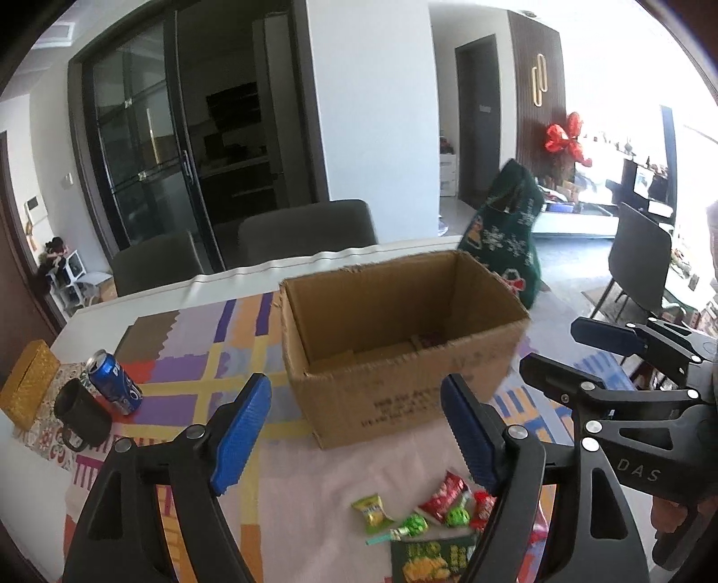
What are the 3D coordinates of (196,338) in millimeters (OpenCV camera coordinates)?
(-312, 66, 475)

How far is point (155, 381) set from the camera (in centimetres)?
38.9

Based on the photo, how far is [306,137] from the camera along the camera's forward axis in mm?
1182

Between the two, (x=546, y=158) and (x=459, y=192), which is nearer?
(x=546, y=158)

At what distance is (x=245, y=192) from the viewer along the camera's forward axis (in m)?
2.945

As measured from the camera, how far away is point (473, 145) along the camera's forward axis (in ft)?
9.316

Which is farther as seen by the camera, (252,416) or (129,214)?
(129,214)

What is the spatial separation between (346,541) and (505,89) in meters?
2.983

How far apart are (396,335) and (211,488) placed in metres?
0.359

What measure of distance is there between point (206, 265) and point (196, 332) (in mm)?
1295

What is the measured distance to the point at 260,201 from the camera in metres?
3.009

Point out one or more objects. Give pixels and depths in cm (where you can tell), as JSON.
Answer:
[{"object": "yellow woven box", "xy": [27, 389]}, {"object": "dark striped packet", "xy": [429, 337], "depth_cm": 40.7}, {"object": "green bag", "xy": [434, 558]}, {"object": "dark mug", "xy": [83, 414]}, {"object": "desk", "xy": [147, 300], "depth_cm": 62.1}, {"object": "blue can", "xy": [114, 381]}]

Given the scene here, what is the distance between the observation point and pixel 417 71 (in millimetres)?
967

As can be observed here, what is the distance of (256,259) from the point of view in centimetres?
70.2

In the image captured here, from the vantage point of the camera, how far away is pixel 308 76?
93.4 cm

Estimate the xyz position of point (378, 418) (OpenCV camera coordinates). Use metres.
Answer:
(0.024, 0.117, 0.267)

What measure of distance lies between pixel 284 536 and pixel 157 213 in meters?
1.802

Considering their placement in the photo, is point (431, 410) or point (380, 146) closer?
point (431, 410)
